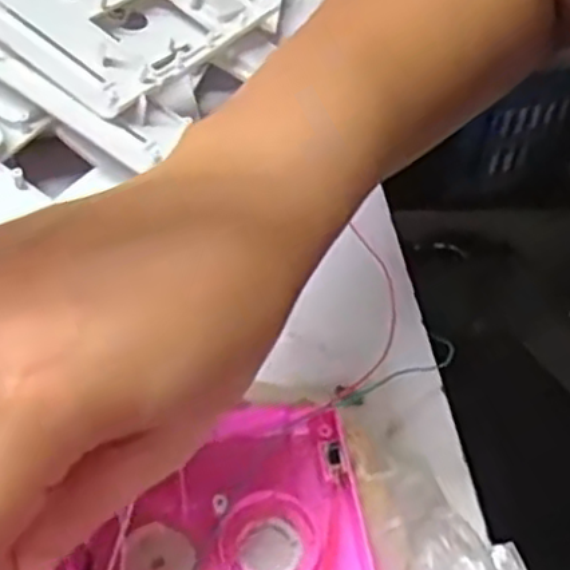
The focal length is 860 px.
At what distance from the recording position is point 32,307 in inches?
8.07

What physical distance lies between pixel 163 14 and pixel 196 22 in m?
0.018

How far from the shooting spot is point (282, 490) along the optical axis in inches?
11.43

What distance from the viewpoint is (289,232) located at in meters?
0.236

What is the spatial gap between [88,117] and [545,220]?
754mm

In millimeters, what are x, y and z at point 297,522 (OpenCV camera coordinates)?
(3, 74, 287)

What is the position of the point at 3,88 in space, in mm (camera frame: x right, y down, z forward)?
(-134, -93, 393)

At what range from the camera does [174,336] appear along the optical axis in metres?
0.212

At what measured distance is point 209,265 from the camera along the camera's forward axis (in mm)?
219

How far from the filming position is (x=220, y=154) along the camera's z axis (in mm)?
246

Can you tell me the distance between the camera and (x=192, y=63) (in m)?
0.424

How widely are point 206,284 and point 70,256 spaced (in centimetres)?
3.6

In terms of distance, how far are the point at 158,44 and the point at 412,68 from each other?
0.190 m

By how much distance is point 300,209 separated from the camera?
0.785 feet

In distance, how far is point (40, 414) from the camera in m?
0.197

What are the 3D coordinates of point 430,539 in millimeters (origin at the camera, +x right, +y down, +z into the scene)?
(44, 77, 281)
